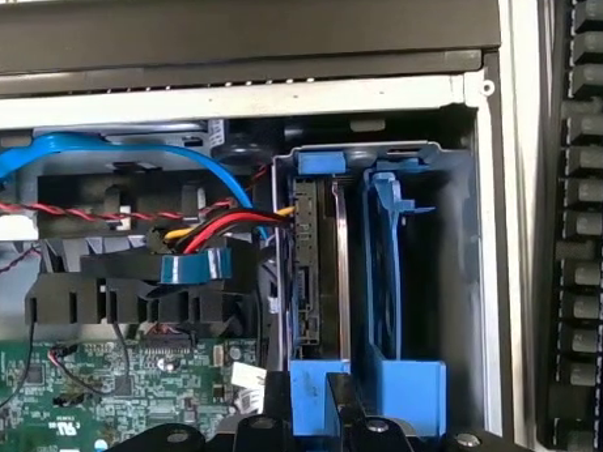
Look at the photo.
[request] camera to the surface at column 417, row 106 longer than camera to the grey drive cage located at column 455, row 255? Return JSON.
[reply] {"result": false}
